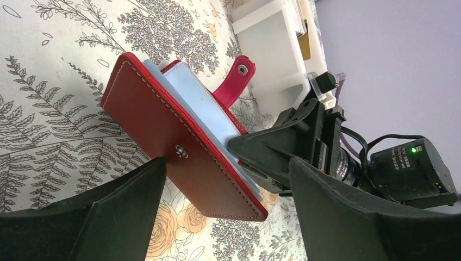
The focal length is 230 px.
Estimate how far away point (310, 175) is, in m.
0.11
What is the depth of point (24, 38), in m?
0.13
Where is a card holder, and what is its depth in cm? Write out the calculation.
Location: (149, 114)
Edge pixels: (113, 71), (254, 221)
Apparent span = √((254 - 113)² + (221 - 71)²) = 206 px
Real span ≈ 11.5 cm
Distance from the camera = focal length · real span / apparent span = 230 · 11.5 / 206 = 12.8 cm
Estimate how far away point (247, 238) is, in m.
0.26
